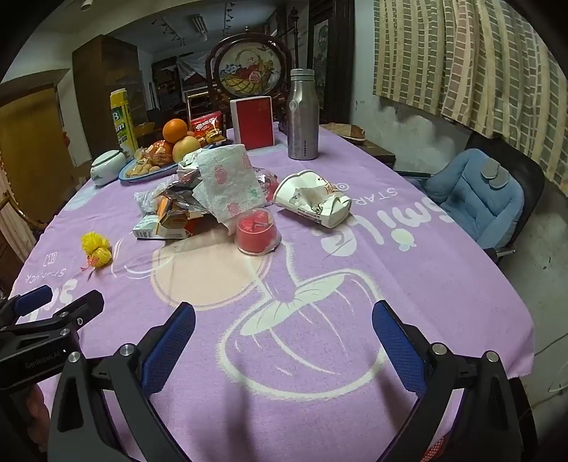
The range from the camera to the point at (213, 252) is 259 millimetres.
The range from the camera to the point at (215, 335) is 179 millimetres.
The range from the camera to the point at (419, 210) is 295 millimetres.
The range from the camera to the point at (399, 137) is 1157 millimetres.
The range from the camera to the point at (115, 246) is 278 millimetres.
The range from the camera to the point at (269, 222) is 251 millimetres.
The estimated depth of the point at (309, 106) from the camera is 394 millimetres.
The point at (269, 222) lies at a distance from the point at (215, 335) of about 137 millimetres.
